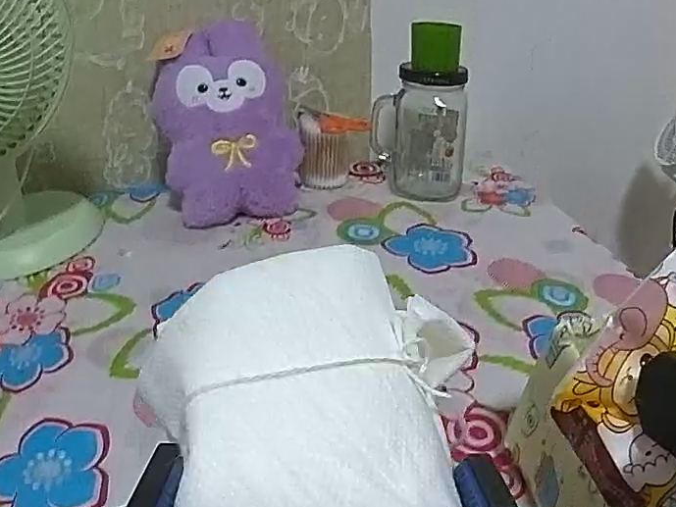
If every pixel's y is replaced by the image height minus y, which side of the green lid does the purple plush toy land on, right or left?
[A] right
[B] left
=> B
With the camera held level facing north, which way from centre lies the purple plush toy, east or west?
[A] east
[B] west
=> B
